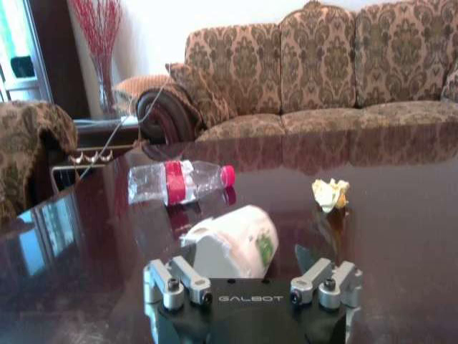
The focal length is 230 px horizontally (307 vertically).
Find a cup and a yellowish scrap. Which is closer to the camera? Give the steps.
Cup: pixel (233, 239), depth ≈ 19.2 cm
Yellowish scrap: pixel (329, 193), depth ≈ 33.9 cm
Compare the depths: 19.2 < 33.9
Closer: cup
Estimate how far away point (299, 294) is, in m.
0.129
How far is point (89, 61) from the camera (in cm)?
227.8
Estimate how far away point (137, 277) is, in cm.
25.9
